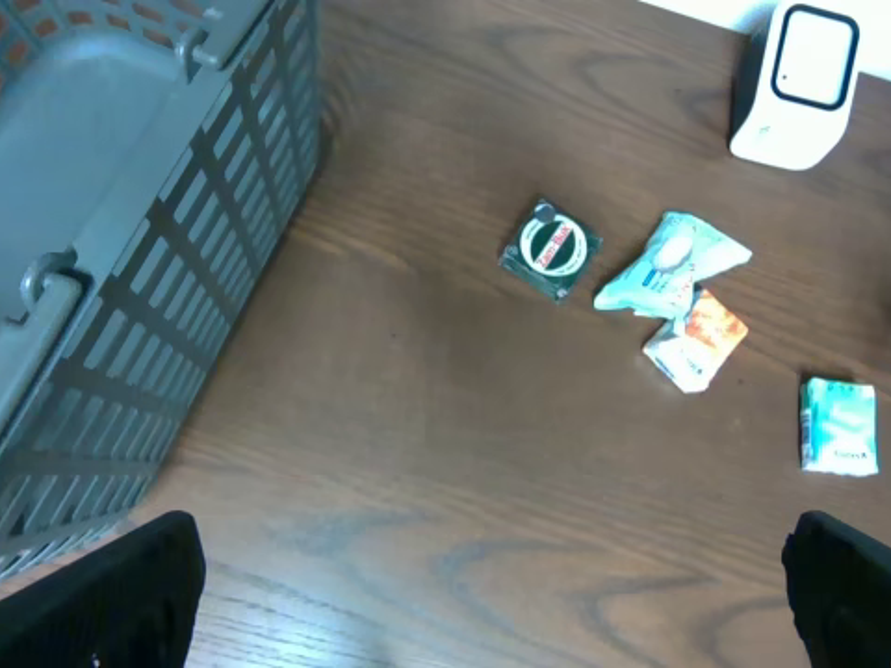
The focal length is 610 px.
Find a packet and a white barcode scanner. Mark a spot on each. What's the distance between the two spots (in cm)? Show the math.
Packet: pixel (693, 253), depth ≈ 49.4 cm
White barcode scanner: pixel (800, 64), depth ≈ 51.4 cm
Difference across the image ≈ 19.4 cm
Depth difference = 51.4 - 49.4 = 2.0 cm
Distance = √(difference across the image² + depth difference²) = √(19.4² + 2.0²) = 19.5 cm
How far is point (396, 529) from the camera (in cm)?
44.7
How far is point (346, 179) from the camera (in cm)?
50.9
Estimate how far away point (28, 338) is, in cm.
18.2
